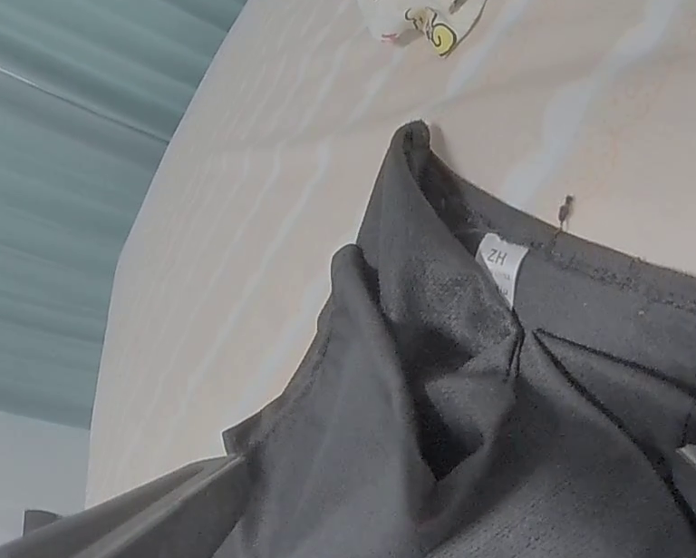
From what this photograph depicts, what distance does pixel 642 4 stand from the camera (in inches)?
4.70

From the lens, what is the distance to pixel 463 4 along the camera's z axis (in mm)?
204

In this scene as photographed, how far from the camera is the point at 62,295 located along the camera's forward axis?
1.840 metres

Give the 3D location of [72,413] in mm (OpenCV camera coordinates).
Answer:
(-1390, 678, 2242)

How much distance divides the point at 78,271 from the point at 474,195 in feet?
6.491

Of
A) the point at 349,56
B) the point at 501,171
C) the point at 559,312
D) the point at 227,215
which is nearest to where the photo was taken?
the point at 559,312

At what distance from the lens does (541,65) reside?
155 millimetres

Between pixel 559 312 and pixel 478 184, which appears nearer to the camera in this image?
pixel 559 312

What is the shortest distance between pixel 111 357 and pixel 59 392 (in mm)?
1551

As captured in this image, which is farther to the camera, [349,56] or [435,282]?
[349,56]

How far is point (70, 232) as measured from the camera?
169.0cm

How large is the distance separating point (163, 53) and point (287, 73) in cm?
121.3

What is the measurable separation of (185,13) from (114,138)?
48.2 cm

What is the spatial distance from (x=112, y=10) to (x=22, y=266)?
102.6 cm

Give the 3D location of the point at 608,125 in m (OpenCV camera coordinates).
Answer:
(0.079, -0.046, 0.124)

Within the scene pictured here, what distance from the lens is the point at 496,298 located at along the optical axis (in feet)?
0.432

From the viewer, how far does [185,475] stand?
0.089 m

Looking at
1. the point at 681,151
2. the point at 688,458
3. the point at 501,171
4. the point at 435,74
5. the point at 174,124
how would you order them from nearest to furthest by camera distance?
1. the point at 688,458
2. the point at 681,151
3. the point at 501,171
4. the point at 435,74
5. the point at 174,124

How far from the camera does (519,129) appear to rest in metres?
0.156

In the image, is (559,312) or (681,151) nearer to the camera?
(681,151)

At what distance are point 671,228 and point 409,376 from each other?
81 mm

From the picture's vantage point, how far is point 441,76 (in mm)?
208

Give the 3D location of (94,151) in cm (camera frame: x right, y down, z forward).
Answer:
(-88.8, -41.2, 153.4)
